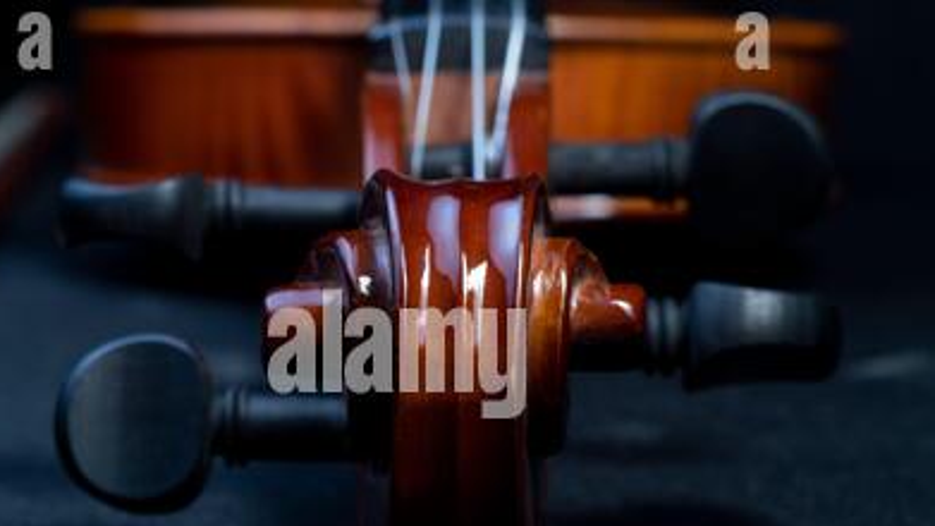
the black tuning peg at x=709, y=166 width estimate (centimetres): 2.0
